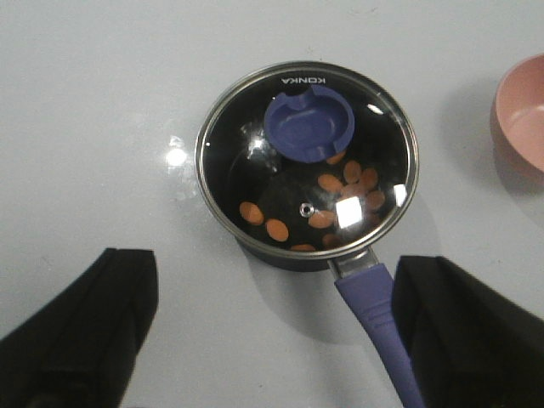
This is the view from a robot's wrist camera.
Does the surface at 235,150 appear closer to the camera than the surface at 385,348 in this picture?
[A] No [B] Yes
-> [A] No
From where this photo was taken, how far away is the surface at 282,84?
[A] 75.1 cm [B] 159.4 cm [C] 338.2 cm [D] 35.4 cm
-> [D] 35.4 cm
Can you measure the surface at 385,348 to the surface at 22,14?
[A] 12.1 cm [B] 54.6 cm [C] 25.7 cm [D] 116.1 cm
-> [B] 54.6 cm
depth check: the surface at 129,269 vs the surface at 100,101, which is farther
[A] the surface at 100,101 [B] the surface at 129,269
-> [A] the surface at 100,101
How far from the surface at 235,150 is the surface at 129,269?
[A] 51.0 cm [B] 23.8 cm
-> [B] 23.8 cm
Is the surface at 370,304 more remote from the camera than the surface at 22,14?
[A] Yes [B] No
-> [B] No
